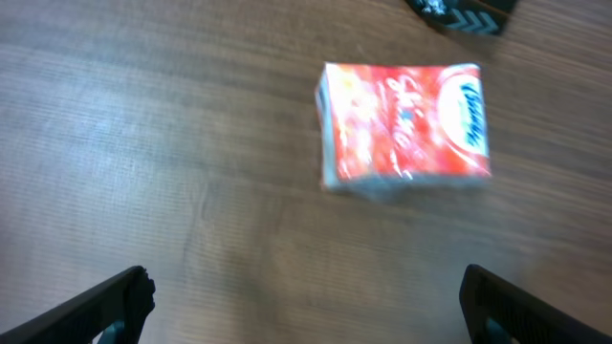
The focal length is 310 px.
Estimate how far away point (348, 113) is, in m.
0.133
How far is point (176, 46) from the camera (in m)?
0.155
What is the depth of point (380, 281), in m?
0.158
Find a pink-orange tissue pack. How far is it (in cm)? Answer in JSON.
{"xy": [403, 119], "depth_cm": 13.4}
